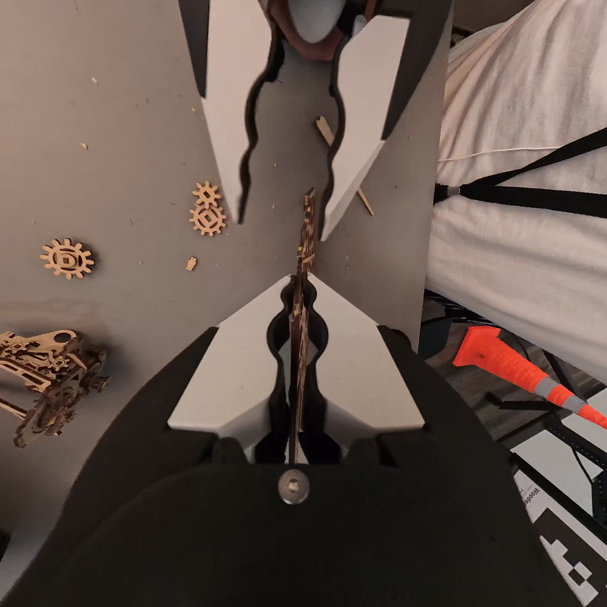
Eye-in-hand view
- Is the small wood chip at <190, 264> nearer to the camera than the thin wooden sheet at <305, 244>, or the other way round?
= thin wooden sheet
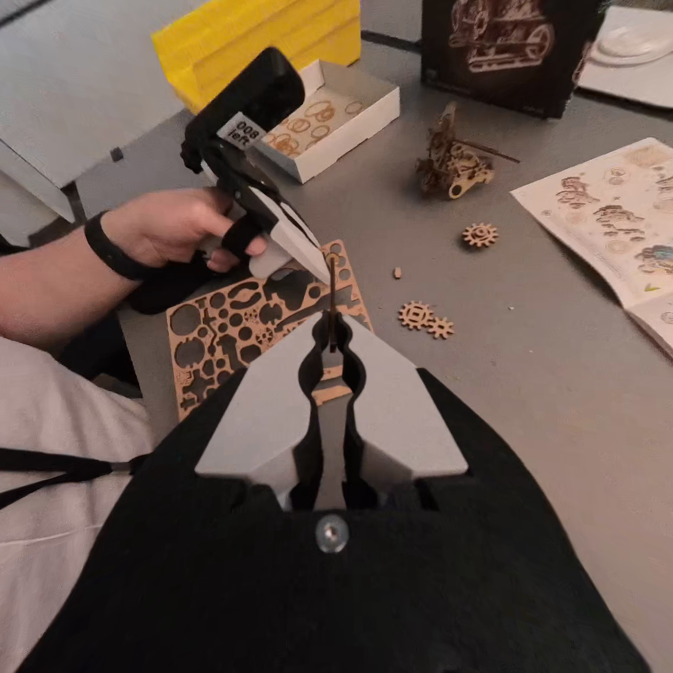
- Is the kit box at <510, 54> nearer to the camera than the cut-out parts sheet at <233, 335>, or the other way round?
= cut-out parts sheet
